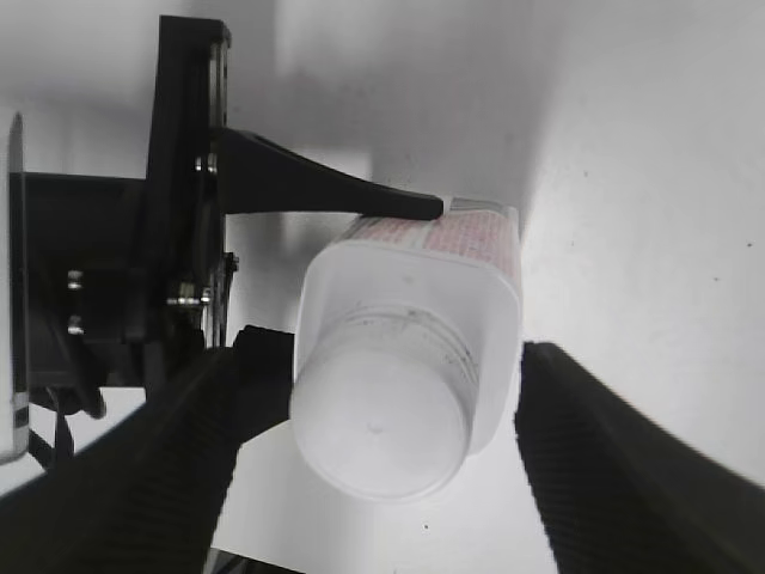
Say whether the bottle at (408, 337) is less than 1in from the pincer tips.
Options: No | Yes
Yes
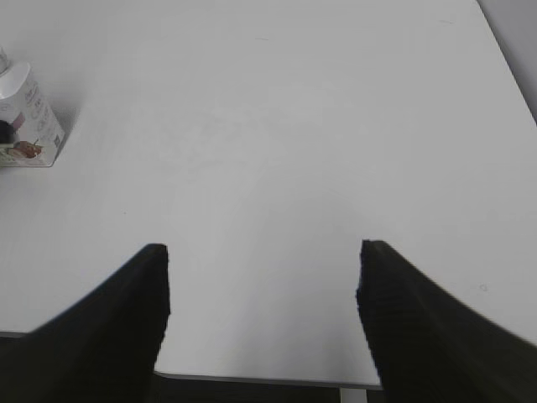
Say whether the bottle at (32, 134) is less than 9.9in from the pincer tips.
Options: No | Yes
No
